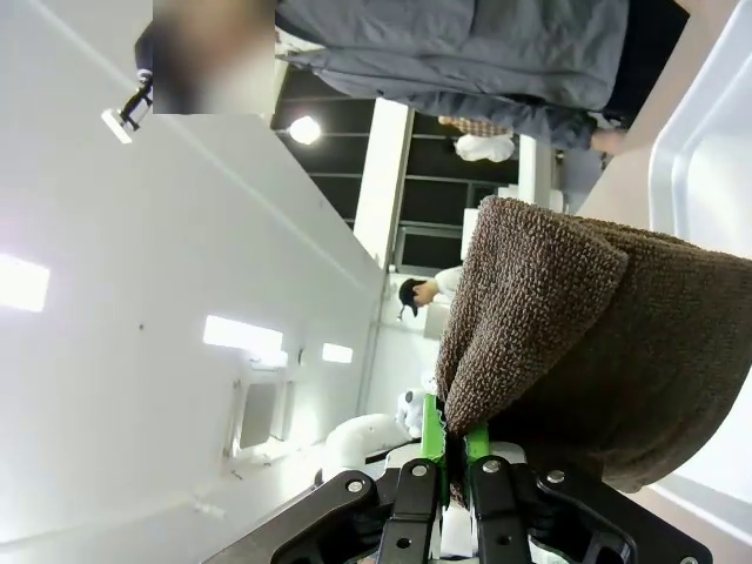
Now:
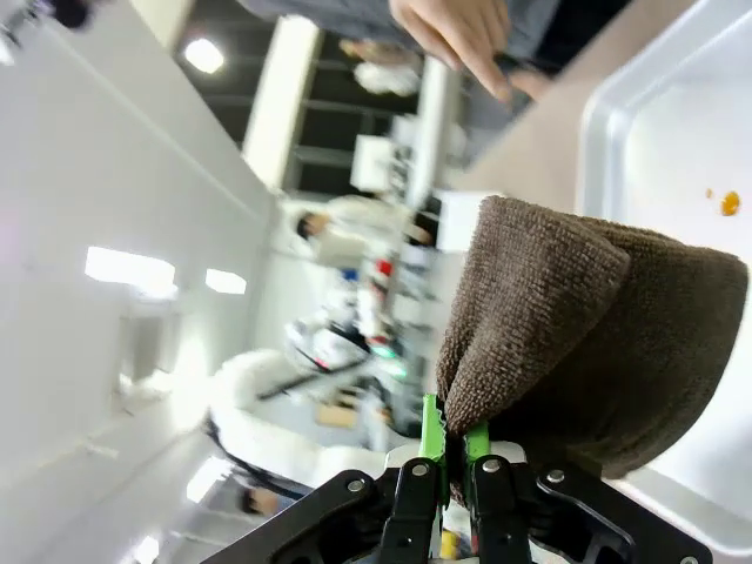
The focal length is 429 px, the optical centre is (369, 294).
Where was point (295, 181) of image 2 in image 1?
[402, 255]
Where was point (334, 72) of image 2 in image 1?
[434, 145]
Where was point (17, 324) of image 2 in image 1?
[129, 383]
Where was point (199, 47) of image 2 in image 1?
[302, 126]
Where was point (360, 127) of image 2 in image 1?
[465, 201]
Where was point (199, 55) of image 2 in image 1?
[302, 135]
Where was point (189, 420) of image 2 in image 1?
[299, 487]
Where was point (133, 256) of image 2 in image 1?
[246, 326]
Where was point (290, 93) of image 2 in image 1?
[394, 169]
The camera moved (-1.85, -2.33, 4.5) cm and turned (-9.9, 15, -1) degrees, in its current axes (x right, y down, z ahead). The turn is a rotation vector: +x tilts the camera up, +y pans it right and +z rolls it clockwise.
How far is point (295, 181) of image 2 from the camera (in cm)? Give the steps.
In image 1: (402, 255)
Lens distortion: small
Corrected for the turn = (402, 255) rotated by (9.9, -15, 1) degrees = (289, 176)
Disparity in x = 289 - 295 = -6 px, too small to triangulate
Depth by eye ~ 531.7 cm
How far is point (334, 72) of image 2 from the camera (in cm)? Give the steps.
In image 1: (434, 145)
Lens distortion: too large to triangulate
Depth by eye ~ 510.1 cm
